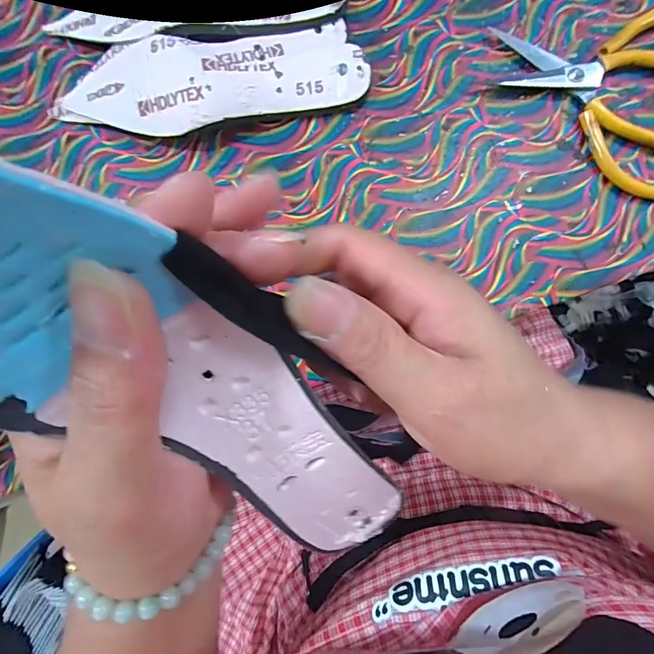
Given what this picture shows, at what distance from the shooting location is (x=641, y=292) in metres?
0.951

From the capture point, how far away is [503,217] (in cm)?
31.6

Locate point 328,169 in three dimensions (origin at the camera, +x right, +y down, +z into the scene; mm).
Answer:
(1, -128, 326)

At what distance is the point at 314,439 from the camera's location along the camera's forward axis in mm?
143

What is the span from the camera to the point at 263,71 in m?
0.314

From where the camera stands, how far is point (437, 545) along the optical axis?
274mm

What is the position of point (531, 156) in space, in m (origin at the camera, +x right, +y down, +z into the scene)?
(0.161, -0.134, 0.318)

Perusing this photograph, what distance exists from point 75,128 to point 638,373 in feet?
3.709

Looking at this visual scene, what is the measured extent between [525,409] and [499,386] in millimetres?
14

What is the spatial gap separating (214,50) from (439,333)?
30.7 centimetres

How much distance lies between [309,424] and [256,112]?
0.887 ft

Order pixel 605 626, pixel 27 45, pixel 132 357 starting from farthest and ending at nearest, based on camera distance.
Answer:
pixel 27 45, pixel 605 626, pixel 132 357

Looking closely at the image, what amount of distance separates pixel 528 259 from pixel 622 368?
32.31 inches

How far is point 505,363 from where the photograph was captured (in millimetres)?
131

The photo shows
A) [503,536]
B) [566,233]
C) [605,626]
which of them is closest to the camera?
[605,626]

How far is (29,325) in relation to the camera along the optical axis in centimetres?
9.3

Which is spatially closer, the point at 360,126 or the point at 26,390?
the point at 26,390

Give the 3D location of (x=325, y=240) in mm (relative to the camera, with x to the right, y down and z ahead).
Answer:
(0, -30, 139)

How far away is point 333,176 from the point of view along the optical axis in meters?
0.326

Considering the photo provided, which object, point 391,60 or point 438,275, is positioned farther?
point 391,60

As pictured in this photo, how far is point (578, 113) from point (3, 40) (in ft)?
1.602

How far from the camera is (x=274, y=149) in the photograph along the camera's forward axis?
0.330 metres

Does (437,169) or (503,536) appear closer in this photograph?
(503,536)
